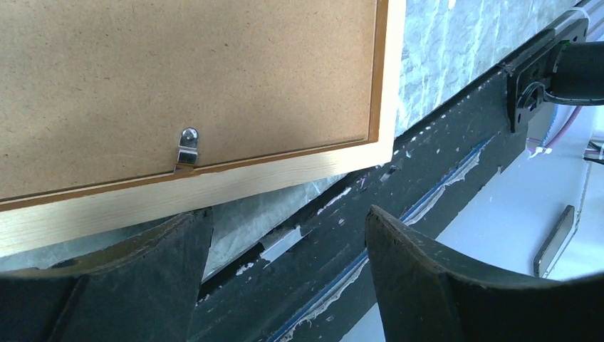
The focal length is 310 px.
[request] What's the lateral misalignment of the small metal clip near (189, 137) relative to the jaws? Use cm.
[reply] Left: 4.2 cm
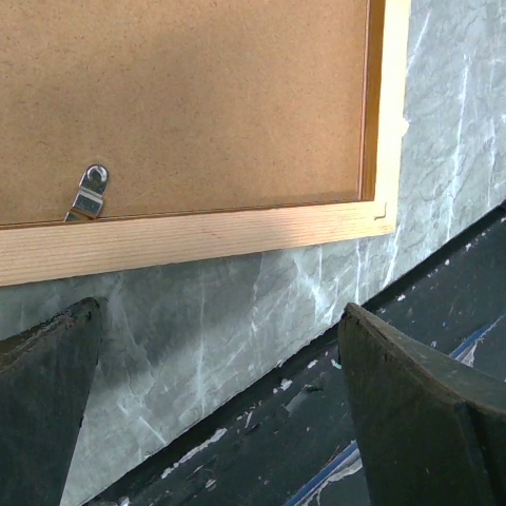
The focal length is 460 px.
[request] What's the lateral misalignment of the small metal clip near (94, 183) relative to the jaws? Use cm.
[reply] Left: 3.6 cm
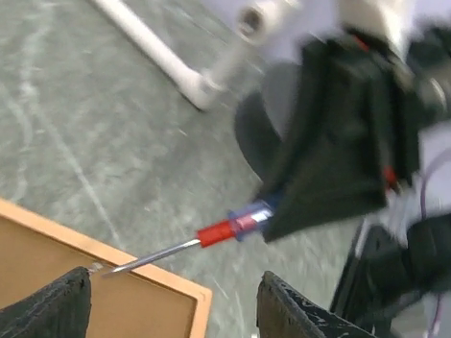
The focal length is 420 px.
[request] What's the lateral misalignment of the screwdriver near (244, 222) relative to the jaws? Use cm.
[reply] Right: 4.1 cm
